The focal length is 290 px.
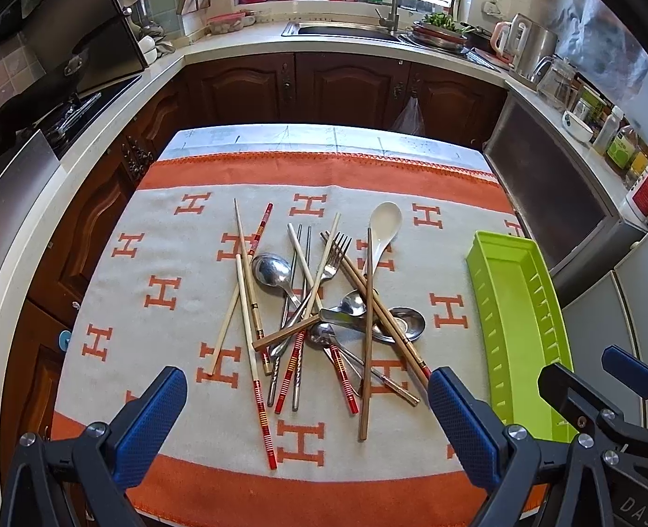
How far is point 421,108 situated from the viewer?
0.862 m

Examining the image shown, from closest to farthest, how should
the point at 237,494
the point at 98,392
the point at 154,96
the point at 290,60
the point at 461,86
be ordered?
the point at 237,494 → the point at 98,392 → the point at 154,96 → the point at 290,60 → the point at 461,86

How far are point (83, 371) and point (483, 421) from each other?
39.4 cm

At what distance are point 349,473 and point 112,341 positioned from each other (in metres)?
0.307

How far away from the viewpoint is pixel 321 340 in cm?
28.2

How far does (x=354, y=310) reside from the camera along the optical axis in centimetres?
30.6

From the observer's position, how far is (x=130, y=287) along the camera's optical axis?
0.311m

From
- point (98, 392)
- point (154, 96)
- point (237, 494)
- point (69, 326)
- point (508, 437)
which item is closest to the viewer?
point (508, 437)

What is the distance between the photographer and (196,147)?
48.6 centimetres

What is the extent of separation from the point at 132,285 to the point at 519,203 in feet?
3.355

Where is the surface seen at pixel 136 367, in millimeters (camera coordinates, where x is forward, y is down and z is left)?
(257, 113, 210)

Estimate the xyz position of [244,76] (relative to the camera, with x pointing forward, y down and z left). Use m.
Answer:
(0.752, -0.606, 0.239)

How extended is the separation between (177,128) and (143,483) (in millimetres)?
893

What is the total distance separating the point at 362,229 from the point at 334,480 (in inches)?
11.83

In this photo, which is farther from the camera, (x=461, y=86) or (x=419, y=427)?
(x=461, y=86)

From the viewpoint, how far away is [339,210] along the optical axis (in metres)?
0.395

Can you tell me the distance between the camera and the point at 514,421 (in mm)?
202

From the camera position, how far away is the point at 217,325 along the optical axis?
29.4 cm

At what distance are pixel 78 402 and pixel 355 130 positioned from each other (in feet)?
2.104

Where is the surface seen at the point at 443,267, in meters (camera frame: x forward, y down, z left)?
(0.354, 0.003, -0.157)

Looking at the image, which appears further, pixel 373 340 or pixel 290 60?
pixel 290 60

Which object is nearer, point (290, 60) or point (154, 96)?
point (154, 96)

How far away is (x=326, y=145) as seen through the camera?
19.40 inches
